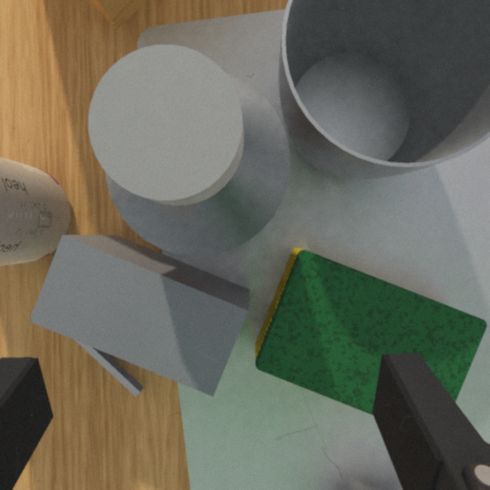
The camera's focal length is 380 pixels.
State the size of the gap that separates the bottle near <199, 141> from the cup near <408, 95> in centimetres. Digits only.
1.0
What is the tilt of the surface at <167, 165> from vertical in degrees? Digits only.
90
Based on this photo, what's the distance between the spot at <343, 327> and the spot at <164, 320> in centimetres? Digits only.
8.1
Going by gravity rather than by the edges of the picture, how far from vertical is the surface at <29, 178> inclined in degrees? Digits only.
0
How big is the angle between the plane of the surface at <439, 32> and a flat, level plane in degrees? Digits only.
84
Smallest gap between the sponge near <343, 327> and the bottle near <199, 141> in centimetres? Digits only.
2.1
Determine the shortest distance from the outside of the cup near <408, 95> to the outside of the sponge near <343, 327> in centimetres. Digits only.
3.7
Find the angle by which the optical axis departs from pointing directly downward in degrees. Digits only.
2
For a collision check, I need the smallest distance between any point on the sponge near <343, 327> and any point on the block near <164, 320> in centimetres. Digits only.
1.4
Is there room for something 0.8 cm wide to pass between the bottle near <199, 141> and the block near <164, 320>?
Yep
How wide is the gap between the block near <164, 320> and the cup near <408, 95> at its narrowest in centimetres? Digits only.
6.7
